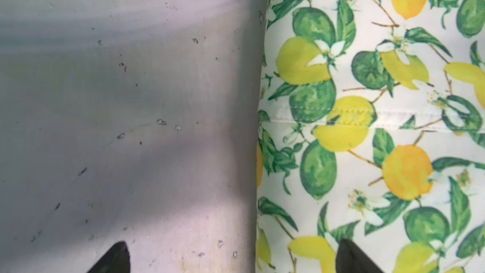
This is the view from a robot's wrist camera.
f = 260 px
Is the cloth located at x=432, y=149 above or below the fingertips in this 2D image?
Above
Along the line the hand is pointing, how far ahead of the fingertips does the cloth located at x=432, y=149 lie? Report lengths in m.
0.046m
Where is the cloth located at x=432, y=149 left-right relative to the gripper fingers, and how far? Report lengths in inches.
Right: 4.0in
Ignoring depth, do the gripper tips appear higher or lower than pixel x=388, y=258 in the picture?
Higher
